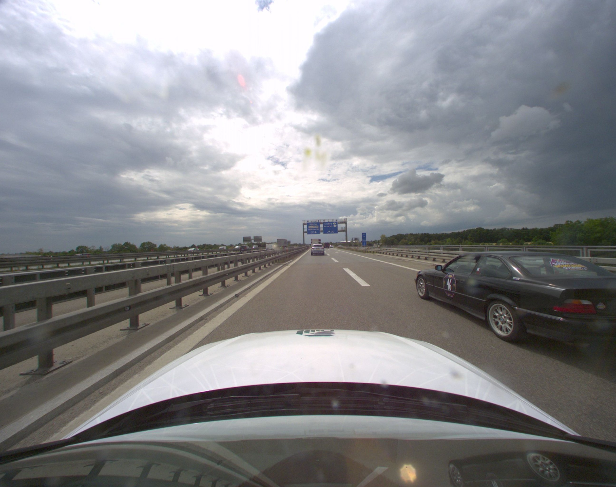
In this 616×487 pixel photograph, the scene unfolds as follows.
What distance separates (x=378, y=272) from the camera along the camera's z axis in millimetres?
11753

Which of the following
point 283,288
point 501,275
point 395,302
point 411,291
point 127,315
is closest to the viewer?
point 127,315

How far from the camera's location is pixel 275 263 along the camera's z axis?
17232 mm

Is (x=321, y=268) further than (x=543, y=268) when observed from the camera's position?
Yes

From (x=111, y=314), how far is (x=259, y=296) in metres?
3.66

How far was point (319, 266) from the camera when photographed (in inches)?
596

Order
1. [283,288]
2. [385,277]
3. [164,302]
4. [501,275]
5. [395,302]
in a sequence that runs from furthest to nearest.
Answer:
[385,277]
[283,288]
[395,302]
[164,302]
[501,275]

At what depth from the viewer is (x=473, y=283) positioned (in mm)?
4191

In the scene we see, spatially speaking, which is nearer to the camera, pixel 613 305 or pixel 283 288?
pixel 613 305

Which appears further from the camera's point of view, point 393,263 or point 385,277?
point 393,263

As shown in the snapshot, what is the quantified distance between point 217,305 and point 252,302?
0.90m

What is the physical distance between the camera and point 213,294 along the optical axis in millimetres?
6763

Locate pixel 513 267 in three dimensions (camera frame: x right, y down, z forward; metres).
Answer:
(3.25, 0.41, 3.73)

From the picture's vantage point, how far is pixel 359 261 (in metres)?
19.6

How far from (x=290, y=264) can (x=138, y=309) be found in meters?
14.1

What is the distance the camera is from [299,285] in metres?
8.63

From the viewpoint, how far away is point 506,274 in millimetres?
3571

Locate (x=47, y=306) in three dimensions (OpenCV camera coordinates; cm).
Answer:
(-325, 78, 283)

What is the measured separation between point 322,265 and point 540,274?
12780mm

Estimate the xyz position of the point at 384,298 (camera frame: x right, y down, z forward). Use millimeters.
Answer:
(1921, 1477, 6129)

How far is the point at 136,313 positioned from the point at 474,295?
5706mm

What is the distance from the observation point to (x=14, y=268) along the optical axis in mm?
17882

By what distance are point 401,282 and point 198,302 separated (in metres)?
6.90
